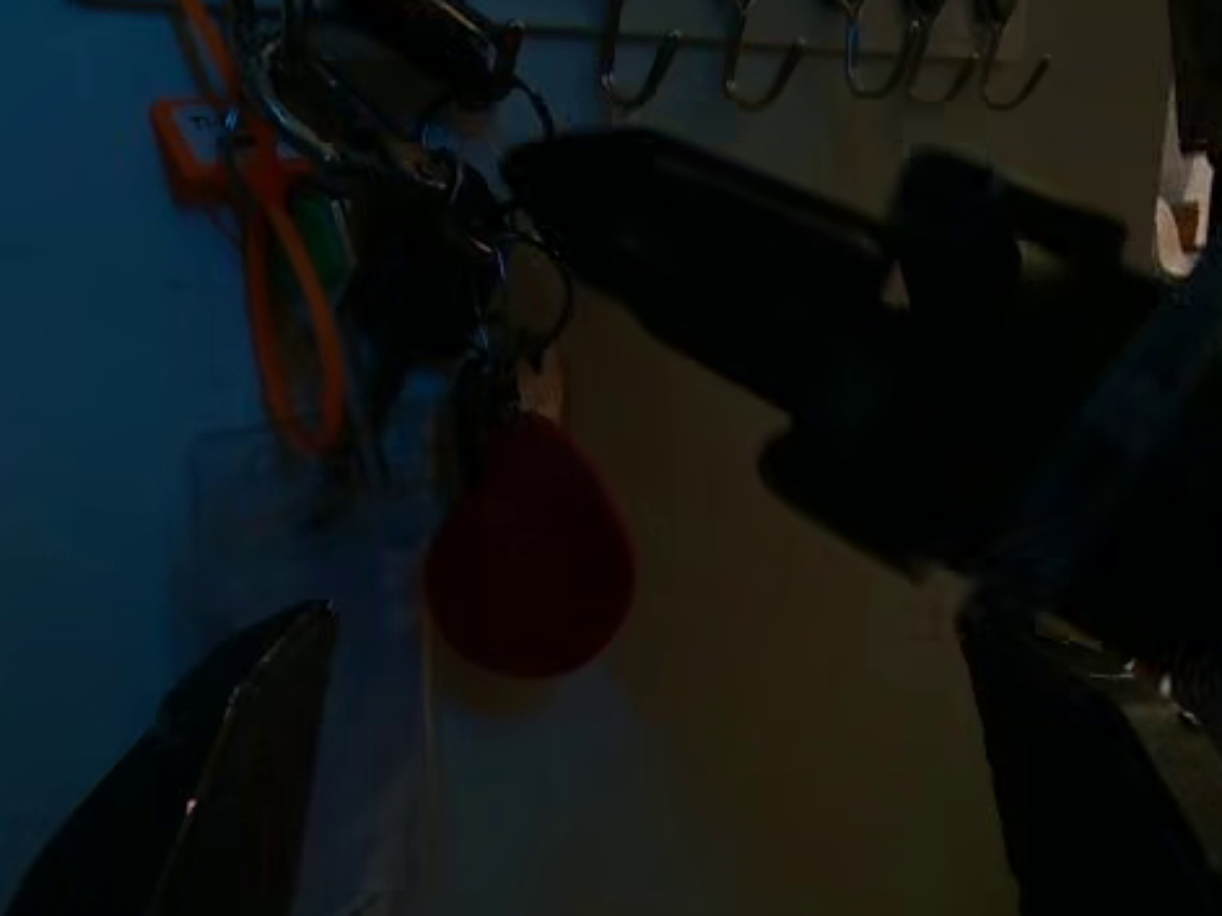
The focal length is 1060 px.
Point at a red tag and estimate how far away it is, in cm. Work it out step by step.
Location: (527, 554)
Endpoints: (475, 666), (594, 468)
Span in pixels = √((594 - 475)² + (666 - 468)²) = 231 px
Real span ≈ 4.2 cm
Distance from the camera = focal length × real span / span in pixels = 1060 × 4.2 / 231 = 19.3 cm
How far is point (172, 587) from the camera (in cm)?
15.5
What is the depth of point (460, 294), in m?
0.168
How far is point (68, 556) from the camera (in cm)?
14.4
